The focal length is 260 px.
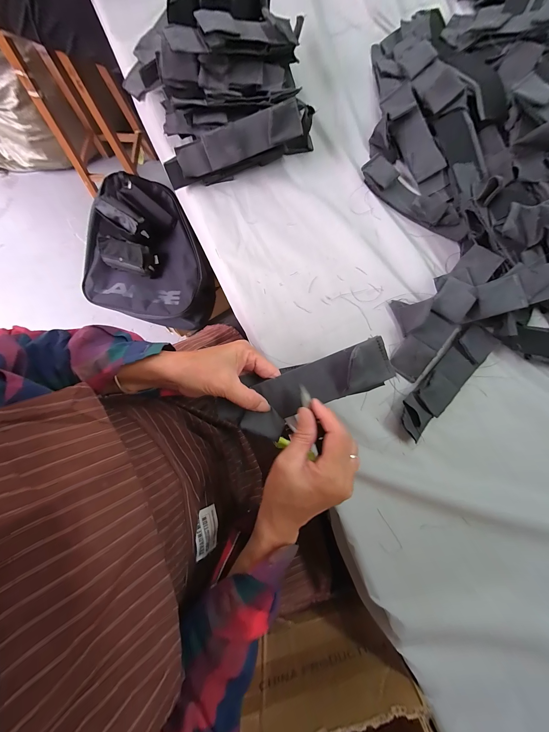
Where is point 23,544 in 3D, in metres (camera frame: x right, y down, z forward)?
(-0.135, 0.096, 0.139)

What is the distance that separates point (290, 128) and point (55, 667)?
23.23 inches

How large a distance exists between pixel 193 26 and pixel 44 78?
3.772 feet

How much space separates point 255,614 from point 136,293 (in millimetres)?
825

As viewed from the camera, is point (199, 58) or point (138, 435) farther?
point (199, 58)

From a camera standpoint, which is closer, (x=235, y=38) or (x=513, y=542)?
(x=513, y=542)

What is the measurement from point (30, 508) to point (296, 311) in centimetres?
34.0

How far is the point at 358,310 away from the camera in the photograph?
392mm

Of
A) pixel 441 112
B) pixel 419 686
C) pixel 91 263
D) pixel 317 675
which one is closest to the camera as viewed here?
pixel 419 686

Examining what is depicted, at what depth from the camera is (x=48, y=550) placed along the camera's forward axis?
0.483 ft

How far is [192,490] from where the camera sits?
33.4 cm

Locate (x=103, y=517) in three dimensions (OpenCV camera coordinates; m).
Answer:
(-0.120, 0.106, 0.180)

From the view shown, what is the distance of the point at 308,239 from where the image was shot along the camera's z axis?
1.378ft

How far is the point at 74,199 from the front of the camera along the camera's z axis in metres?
1.25

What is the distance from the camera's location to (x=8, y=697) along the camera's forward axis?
0.12 meters

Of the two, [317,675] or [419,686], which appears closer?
[419,686]

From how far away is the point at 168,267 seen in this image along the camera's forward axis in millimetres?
802

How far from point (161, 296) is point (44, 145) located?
1104mm

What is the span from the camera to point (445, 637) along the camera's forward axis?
0.999 ft

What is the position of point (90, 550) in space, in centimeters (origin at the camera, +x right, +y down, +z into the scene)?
(-11.7, 11.7, 16.4)

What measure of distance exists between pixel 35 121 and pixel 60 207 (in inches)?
12.06

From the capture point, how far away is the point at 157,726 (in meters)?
0.17

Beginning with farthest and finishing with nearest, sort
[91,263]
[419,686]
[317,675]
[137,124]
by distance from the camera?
[137,124] > [91,263] > [317,675] > [419,686]
